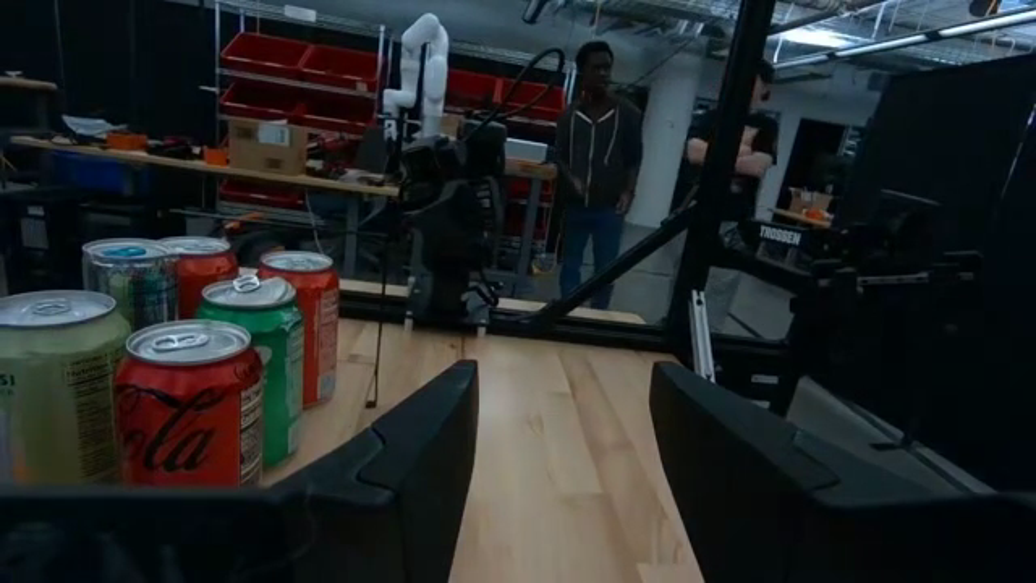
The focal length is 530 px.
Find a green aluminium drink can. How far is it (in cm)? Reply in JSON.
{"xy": [250, 302], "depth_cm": 32.0}
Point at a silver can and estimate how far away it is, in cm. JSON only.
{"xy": [127, 264], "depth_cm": 33.2}
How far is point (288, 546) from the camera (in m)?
0.04
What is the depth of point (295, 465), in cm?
36.7
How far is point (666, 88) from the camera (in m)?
4.99
